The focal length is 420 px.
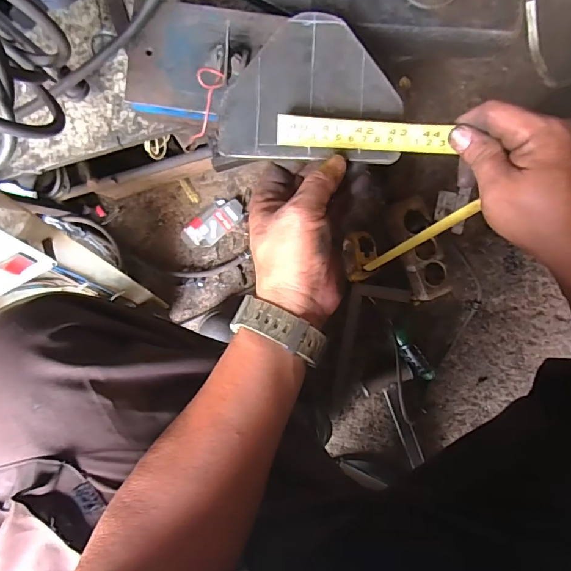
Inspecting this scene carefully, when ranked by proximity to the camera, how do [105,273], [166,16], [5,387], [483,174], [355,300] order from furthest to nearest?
[355,300]
[105,273]
[166,16]
[483,174]
[5,387]

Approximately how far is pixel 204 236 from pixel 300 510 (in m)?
0.46

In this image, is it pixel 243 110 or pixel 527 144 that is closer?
pixel 527 144

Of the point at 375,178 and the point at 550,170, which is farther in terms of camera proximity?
the point at 375,178

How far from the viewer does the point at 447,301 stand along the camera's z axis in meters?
0.71

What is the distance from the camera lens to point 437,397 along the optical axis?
2.366ft

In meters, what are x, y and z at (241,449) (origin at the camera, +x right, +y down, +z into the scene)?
(-0.029, 0.109, 0.275)

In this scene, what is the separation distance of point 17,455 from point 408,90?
0.69m

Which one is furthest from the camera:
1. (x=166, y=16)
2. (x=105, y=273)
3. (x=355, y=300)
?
(x=355, y=300)

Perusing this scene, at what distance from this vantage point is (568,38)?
678 mm

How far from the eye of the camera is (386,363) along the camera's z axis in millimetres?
711

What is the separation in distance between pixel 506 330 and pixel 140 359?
0.63 m

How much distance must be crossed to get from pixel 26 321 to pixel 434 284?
573 millimetres

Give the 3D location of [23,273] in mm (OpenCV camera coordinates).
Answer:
(-281, -12, 454)

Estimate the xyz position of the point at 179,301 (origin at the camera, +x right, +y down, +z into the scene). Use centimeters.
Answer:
(-17.7, 2.9, 70.7)

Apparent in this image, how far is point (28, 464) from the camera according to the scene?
0.882ft

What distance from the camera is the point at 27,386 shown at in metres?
0.26

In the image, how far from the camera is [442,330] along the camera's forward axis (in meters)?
0.71

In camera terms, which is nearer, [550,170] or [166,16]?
[550,170]

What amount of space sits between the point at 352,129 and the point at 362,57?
0.182ft

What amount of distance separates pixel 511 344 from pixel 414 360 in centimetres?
17.8

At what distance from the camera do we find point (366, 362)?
70.7 cm

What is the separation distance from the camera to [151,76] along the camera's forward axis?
0.35 meters
